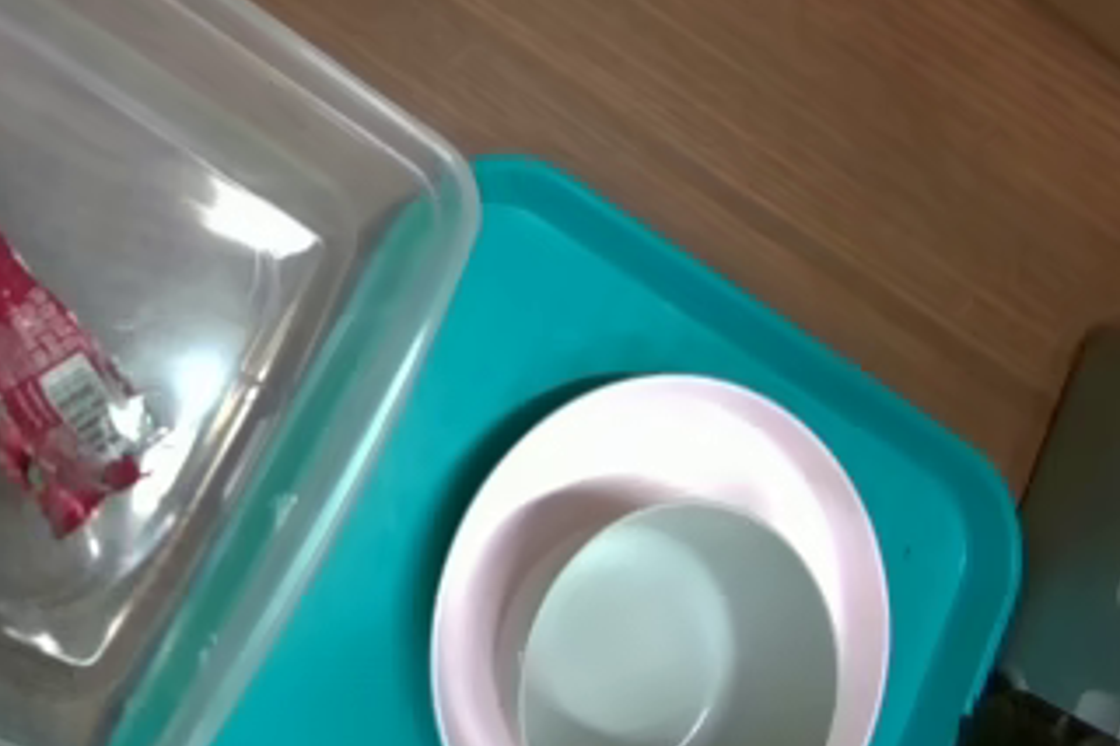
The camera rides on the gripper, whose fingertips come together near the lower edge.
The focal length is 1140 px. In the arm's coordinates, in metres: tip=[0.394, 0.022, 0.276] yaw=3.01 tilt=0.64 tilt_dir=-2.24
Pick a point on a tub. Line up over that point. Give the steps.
Tub: pixel (341, 274)
Spot straight below the gripper: (94, 508)
Offset right in the image: about 0.077 m
Offset up in the image: about 0.078 m
Image right, in the arm's axes = (cos(yaw), sin(yaw)) = (cos(3.01), sin(3.01)) = (-0.991, 0.131)
Image up, in the arm's axes = (-sin(yaw), cos(yaw)) = (-0.131, -0.991)
Move = offset right * image right + offset up * image up = 0.077 * (-0.991, 0.131) + 0.078 * (-0.131, -0.991) = (-0.087, -0.067) m
Goal = tip + move = (0.394, 0.022) + (-0.087, -0.067) = (0.307, -0.045) m
Length of the move = sqrt((-0.087)^2 + (-0.067)^2) = 0.110 m
Lined up before the move (within 0.02 m)? 0.110 >= 0.02, so no
